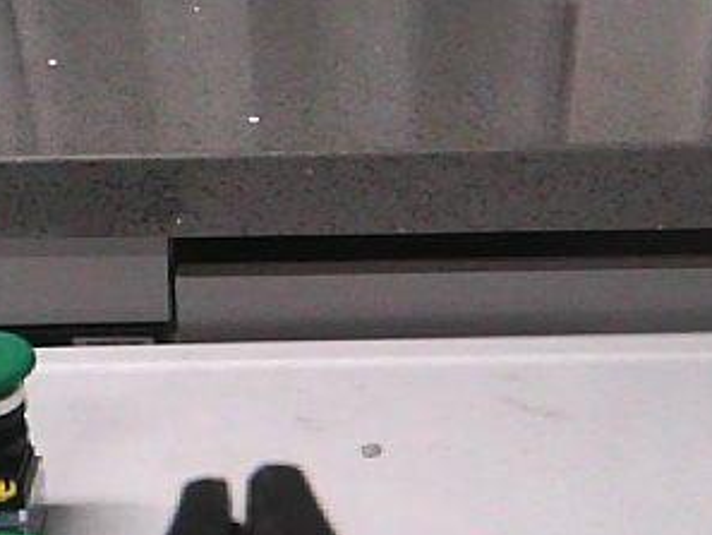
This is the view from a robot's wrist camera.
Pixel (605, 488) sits 46.5 centimeters from the camera.
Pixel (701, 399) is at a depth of 52.6 centimeters.
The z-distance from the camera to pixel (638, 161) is 52.9 centimeters.
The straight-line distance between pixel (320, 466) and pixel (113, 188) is 15.3 centimeters.
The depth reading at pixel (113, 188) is 51.4 centimeters.
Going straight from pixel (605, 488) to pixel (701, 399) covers 8.5 centimeters.
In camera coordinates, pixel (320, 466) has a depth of 47.1 centimeters.
